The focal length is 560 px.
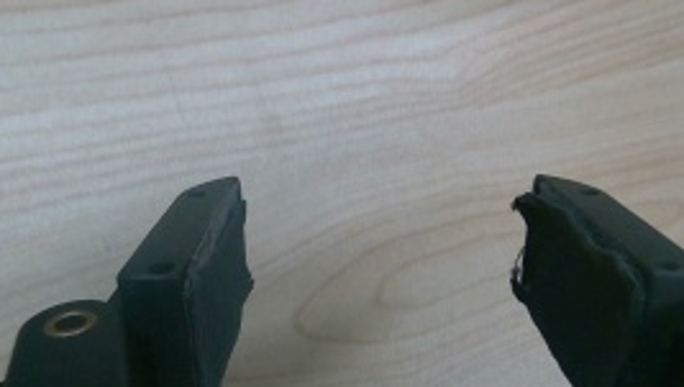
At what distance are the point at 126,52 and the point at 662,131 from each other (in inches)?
6.43

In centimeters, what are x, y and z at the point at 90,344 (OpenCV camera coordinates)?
(-3.1, 1.9, 6.8)

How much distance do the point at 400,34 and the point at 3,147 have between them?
112mm

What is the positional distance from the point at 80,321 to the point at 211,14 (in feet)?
0.36

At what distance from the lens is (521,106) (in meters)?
0.17

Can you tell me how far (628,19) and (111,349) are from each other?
0.645 feet

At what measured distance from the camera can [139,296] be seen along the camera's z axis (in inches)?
2.92

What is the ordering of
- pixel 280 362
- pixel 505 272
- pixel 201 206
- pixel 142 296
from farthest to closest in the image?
pixel 505 272 → pixel 280 362 → pixel 201 206 → pixel 142 296

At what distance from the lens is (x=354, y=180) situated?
149 mm

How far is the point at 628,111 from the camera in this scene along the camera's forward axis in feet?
0.59

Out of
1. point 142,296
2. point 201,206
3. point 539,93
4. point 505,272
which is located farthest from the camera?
point 539,93

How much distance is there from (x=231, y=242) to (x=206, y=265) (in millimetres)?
17

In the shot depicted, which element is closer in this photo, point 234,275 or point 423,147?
point 234,275

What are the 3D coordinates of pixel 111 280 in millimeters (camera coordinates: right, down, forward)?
(-53, 20, 127)

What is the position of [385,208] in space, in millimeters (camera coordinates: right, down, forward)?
(12, 4, 148)

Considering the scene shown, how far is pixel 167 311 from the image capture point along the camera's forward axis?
74mm

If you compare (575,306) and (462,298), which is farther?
(462,298)

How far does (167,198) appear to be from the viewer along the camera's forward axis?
13.7 cm

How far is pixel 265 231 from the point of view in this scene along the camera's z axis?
13.9 centimetres

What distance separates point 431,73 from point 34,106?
0.11 metres

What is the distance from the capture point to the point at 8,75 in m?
0.14

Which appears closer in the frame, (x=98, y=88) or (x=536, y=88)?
(x=98, y=88)

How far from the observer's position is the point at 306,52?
0.530ft
